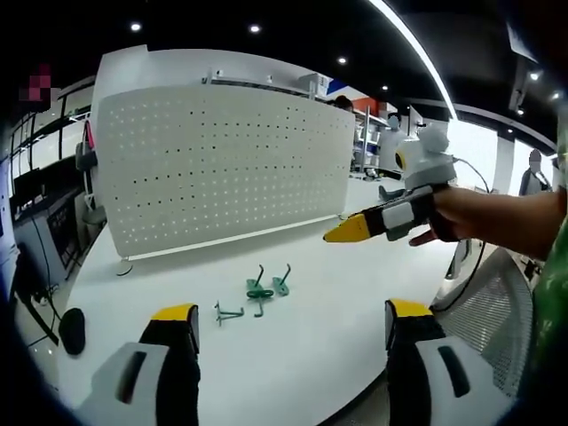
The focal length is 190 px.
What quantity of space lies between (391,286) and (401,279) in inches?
1.65

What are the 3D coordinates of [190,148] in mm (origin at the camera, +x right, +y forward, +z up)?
(-203, 331, 142)

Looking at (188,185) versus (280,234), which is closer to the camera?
(188,185)

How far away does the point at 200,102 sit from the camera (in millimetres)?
300

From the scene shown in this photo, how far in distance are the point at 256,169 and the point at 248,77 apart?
2.822 m

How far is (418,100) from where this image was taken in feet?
11.135

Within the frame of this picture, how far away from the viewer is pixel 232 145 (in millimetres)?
379

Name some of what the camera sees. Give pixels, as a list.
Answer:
- green sleeve [552, 293]

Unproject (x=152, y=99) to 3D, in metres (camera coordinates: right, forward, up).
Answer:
(-0.268, 0.239, 0.231)

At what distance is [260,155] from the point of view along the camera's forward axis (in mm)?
425

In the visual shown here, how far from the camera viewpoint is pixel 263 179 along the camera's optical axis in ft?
1.484

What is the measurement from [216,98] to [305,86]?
2953mm

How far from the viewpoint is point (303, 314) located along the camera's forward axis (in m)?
0.266

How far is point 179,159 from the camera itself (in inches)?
12.77

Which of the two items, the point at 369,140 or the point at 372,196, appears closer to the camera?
the point at 372,196

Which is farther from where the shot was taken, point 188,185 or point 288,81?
point 288,81

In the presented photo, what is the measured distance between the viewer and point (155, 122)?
10.40 inches

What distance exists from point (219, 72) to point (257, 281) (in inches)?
92.12
